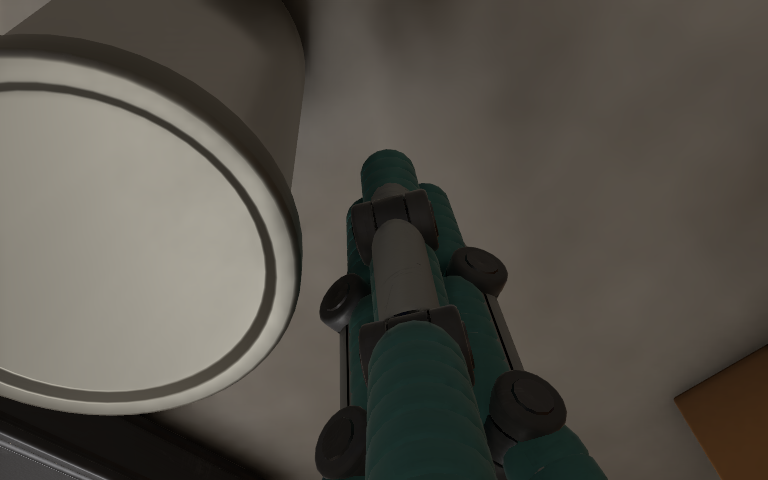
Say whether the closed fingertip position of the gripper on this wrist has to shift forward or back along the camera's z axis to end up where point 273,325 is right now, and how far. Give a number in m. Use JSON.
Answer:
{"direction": "back", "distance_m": 0.048}

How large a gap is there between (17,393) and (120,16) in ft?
0.275

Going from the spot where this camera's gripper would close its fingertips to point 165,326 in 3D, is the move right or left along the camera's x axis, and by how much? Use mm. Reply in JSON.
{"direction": "left", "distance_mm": 50}

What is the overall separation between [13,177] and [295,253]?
0.166ft

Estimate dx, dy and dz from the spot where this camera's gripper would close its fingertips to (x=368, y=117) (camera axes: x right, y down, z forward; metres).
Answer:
(-0.010, -0.039, 0.056)

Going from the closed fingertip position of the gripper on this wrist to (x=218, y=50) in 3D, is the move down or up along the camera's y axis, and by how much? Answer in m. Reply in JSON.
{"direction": "up", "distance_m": 0.035}

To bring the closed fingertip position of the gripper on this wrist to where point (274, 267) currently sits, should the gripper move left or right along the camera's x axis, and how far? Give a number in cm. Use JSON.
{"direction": "left", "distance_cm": 2.5}

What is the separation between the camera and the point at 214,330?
13.0cm

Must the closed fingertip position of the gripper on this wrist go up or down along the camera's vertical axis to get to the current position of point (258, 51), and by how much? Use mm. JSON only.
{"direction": "up", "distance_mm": 41}

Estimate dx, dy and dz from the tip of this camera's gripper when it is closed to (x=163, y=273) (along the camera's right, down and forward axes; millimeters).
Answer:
(-47, 14, -55)

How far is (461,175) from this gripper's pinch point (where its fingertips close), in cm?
8.1

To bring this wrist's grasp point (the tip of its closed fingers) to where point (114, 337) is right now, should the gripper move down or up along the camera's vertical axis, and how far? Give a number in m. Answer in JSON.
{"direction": "down", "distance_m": 0.028}

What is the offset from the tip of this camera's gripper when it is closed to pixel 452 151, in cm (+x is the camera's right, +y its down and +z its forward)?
(2.3, -2.8, 6.7)

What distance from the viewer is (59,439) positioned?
27.2 cm

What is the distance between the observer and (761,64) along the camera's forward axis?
0.232 m

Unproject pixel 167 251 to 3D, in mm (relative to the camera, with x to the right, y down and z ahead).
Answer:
(-42, 2, 118)

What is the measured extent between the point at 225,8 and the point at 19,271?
3.20 inches

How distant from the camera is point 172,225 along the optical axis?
0.115 metres

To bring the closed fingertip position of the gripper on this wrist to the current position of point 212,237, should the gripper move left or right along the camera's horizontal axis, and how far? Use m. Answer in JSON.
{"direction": "left", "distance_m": 0.037}

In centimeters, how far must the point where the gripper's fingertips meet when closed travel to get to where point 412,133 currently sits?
7.0
